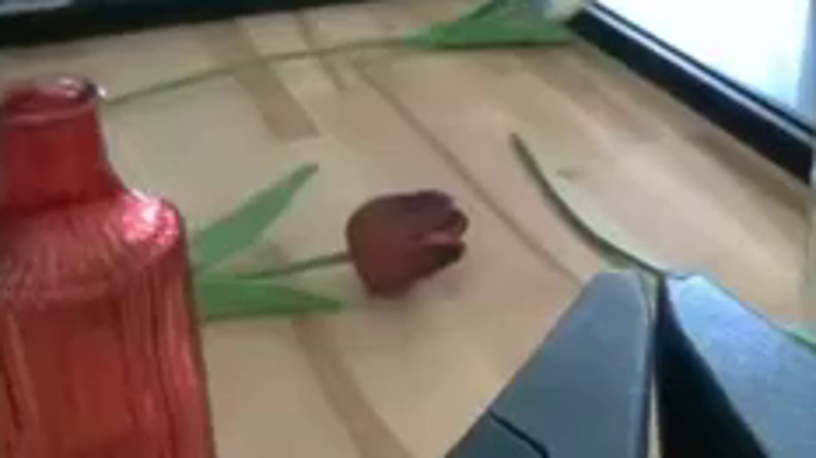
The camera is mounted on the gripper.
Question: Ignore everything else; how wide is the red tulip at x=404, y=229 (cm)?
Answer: 4.2 centimetres

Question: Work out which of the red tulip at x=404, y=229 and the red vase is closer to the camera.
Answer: The red vase

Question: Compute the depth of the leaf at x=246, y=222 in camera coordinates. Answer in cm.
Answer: 44.1 centimetres

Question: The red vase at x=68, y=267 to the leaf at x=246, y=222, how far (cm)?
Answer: 16.7 centimetres

